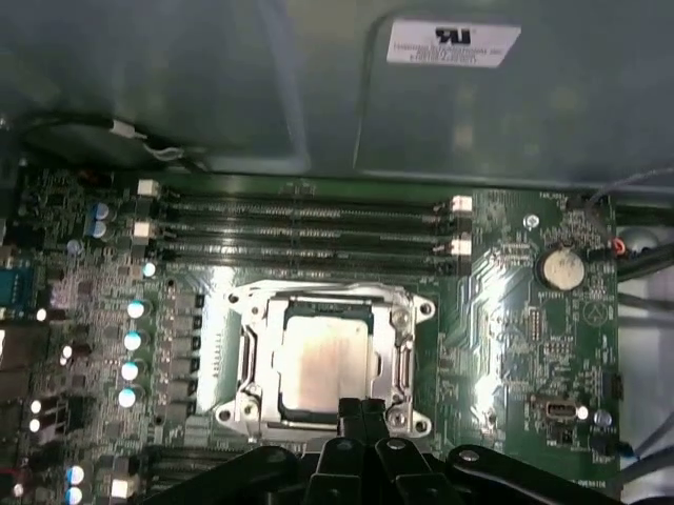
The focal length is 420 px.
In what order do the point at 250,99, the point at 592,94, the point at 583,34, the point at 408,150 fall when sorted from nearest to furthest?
1. the point at 583,34
2. the point at 592,94
3. the point at 250,99
4. the point at 408,150

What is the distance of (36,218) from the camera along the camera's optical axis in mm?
209

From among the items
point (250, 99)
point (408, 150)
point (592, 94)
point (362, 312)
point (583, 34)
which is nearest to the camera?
point (583, 34)

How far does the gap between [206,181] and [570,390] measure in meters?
0.207

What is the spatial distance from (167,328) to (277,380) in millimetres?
60

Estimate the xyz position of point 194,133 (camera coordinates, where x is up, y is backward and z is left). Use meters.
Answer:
(0.053, -0.176, 0.059)

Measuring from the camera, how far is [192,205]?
0.681 ft

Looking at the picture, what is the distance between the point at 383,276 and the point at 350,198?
42mm

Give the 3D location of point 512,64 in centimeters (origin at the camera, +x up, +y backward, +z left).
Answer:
(5.1, -10.9, -4.7)

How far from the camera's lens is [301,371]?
0.638ft

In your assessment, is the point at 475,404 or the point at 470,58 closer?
the point at 470,58

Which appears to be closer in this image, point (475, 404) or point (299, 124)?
point (299, 124)

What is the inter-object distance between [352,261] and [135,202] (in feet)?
0.374

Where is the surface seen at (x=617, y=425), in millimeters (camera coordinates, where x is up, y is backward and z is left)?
(-81, -198, -136)

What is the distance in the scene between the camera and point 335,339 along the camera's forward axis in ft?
0.642

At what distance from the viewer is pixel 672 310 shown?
0.220m

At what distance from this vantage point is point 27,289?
0.204 m

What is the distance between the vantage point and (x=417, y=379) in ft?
0.660

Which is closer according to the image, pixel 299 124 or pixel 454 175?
pixel 299 124

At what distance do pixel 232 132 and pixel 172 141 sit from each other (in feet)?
0.111

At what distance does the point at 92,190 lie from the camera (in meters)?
0.211

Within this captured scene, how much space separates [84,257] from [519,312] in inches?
8.57

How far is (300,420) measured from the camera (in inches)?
7.69
